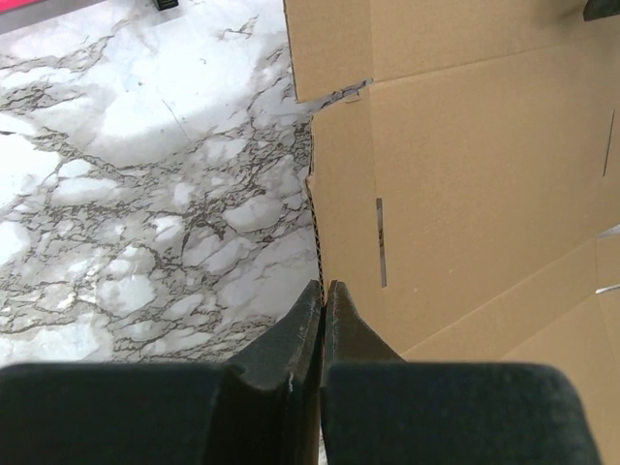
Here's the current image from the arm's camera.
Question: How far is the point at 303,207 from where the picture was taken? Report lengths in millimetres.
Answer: I'd estimate 305 mm.

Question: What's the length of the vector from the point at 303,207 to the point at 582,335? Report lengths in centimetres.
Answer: It's about 30.3 cm.

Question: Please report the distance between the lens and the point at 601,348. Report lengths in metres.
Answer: Estimated at 0.388 m.

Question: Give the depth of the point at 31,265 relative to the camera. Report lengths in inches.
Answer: Roughly 9.9 in.

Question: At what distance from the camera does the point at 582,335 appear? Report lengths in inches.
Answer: Roughly 15.0 in.

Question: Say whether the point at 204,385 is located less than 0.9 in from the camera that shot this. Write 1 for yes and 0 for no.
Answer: 0

